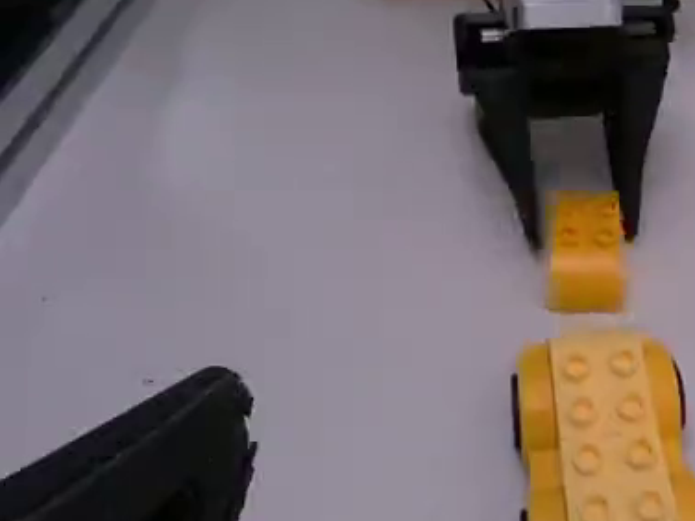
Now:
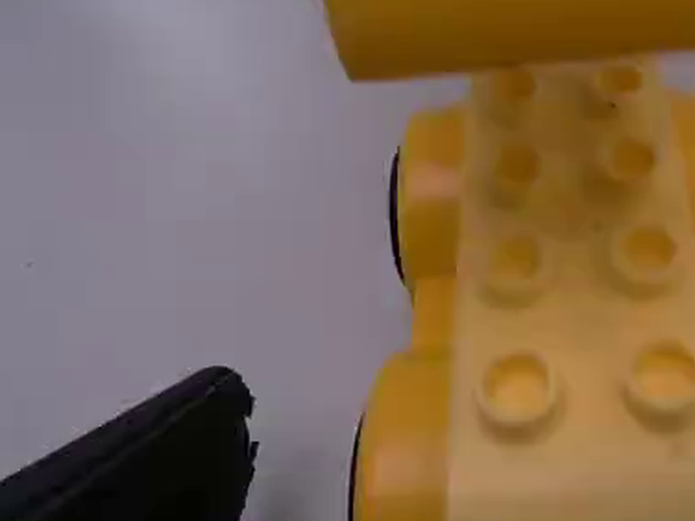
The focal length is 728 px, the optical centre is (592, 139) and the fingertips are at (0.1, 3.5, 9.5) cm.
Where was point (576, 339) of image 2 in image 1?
[616, 489]
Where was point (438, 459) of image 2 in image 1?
out of view
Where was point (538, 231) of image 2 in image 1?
[596, 442]
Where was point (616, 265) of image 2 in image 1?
[628, 457]
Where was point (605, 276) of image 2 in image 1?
[624, 461]
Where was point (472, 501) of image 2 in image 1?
out of view
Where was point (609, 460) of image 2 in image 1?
out of view
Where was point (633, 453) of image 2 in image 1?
out of view
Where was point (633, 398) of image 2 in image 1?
[638, 513]
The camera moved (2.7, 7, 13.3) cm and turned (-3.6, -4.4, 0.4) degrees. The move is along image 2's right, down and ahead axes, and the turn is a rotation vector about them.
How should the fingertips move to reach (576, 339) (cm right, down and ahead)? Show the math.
In image 1: (616, 489)
Lens distortion: too large to triangulate
Estimated depth ≈ 8.7 cm
Right of the camera = (x − centre x) × depth ÷ focal length = (576 − 592) × 8.7 ÷ 728 = -0.2 cm
Down from the camera = (y − centre y) × depth ÷ focal length = (339 − 139) × 8.7 ÷ 728 = 2.4 cm
Offset = (right, down, depth) − fingertips = (-0.2, 2.4, 8.7) − (0.1, 3.5, 9.5) = (-0.3, -1.1, -0.8) cm
Would closing now pinch that exact spot? maybe
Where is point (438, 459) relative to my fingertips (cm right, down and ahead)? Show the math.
In image 1: out of view, so can't triangulate
Estimated depth ≈ 8.0 cm
Right of the camera = (x − centre x) × depth ÷ focal length = (438 − 592) × 8.0 ÷ 728 = -1.7 cm
Down from the camera = (y − centre y) × depth ÷ focal length = (459 − 139) × 8.0 ÷ 728 = 3.5 cm
Offset = (right, down, depth) − fingertips = (-1.7, 3.5, 8.0) − (0.1, 3.5, 9.5) = (-1.8, 0.0, -1.5) cm
Would closing now pinch that exact spot? yes
